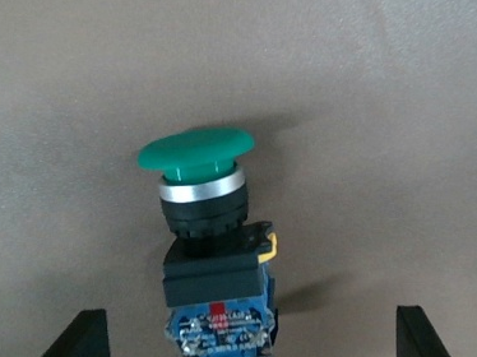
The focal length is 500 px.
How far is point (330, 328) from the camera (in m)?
0.197
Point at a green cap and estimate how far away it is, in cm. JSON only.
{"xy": [193, 157], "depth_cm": 16.3}
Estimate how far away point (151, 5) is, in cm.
18.0
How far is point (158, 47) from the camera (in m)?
0.183
